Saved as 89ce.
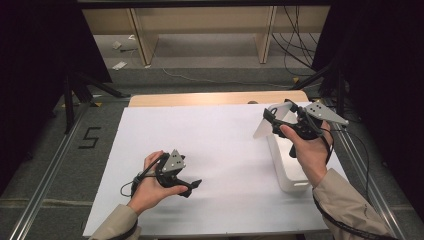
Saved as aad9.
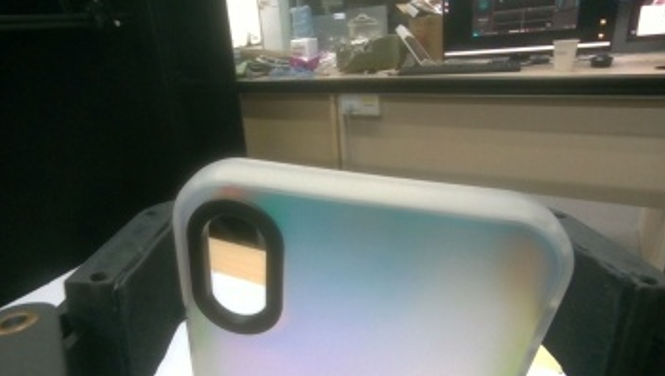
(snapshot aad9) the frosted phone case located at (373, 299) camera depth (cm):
7.7
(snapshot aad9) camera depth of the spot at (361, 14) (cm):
196.8
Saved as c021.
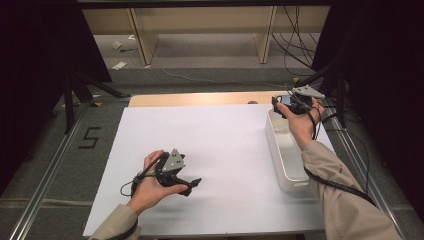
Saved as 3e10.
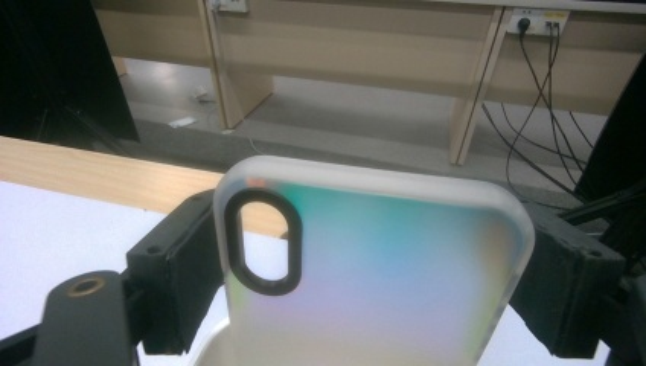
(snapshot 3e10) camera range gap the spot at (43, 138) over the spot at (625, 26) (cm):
17.6
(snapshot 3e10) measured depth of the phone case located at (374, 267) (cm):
7.6
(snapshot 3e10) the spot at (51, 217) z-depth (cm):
31.0
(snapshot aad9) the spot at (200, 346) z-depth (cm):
8.5
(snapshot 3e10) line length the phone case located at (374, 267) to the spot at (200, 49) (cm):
168.8
